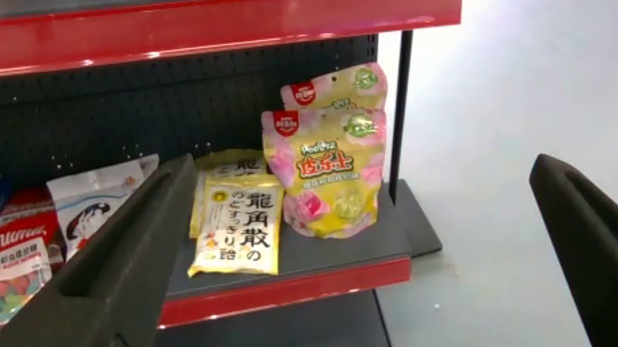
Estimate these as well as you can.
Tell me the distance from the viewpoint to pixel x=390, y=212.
73 cm
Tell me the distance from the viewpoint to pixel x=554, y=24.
216 cm
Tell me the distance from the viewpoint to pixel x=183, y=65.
72 cm
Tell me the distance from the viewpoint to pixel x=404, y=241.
69 cm
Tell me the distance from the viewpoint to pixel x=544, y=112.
172 cm
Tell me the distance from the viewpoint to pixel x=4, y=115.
73 cm
